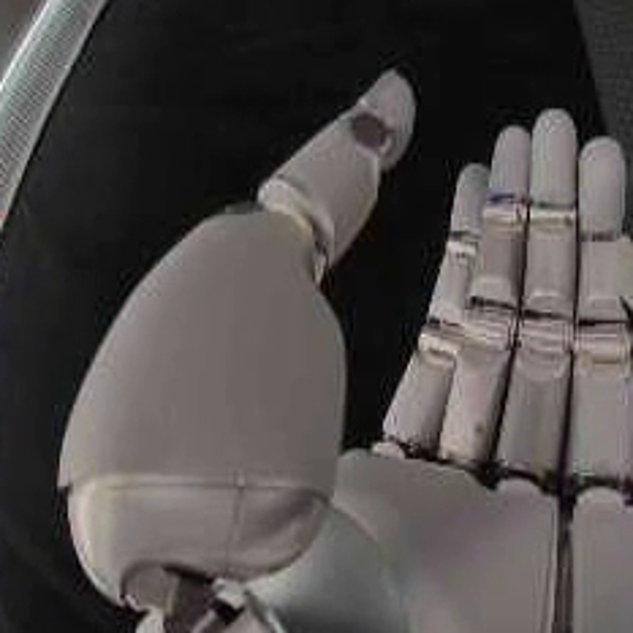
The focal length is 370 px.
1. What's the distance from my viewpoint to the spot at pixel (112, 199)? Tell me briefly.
Looks like 36.9 inches.
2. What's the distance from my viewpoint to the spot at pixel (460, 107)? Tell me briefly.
Looks like 24.6 inches.
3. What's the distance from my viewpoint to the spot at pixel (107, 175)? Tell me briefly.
Looks like 38.3 inches.
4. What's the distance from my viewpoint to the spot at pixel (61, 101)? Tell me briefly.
Looks like 48.2 inches.
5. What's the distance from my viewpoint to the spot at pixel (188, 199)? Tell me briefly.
Looks like 32.6 inches.
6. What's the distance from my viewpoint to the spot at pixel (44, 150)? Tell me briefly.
Looks like 46.5 inches.
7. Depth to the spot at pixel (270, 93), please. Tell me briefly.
Somewhere near 31.7 inches.
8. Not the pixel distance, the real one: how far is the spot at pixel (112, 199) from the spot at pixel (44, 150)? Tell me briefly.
Estimated: 23.9 inches.
